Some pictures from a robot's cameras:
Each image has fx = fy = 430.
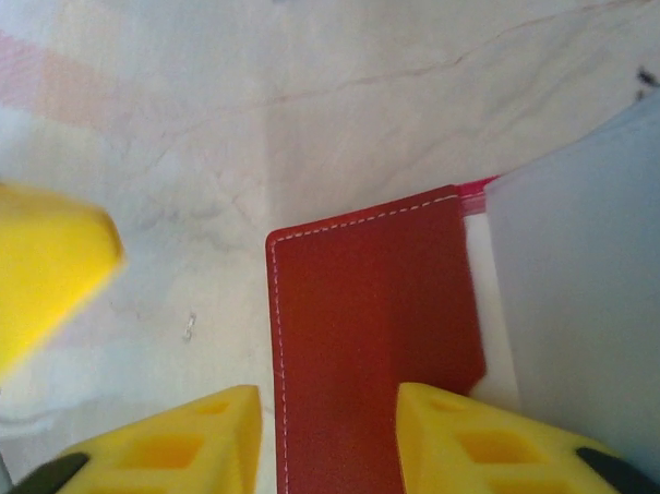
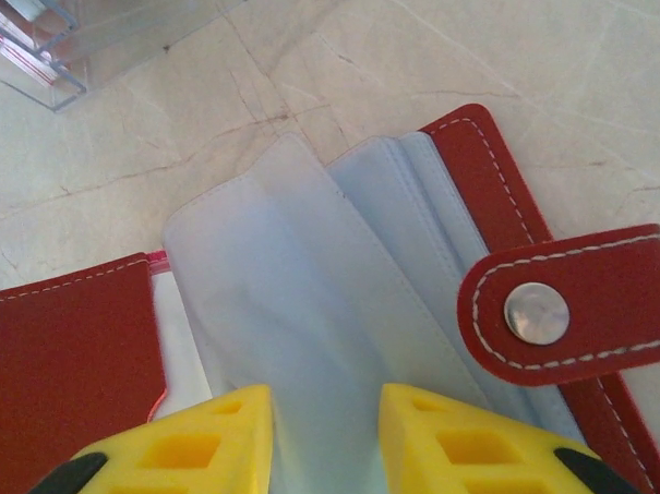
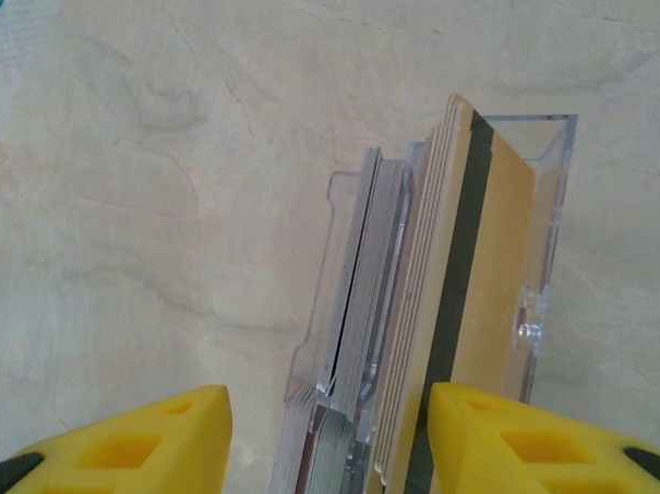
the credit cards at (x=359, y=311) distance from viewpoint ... 14 centimeters
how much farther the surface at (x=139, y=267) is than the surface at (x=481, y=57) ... 7 centimeters
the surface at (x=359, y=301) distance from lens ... 14 centimeters
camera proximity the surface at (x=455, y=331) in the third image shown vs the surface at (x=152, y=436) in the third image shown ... the surface at (x=152, y=436) in the third image shown
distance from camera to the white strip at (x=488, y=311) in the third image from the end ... 9 centimeters
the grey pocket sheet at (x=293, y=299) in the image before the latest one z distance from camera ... 10 centimeters
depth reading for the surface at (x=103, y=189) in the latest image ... 32 centimeters
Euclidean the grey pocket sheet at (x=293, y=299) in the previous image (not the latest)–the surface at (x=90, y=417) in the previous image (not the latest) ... 7 centimeters
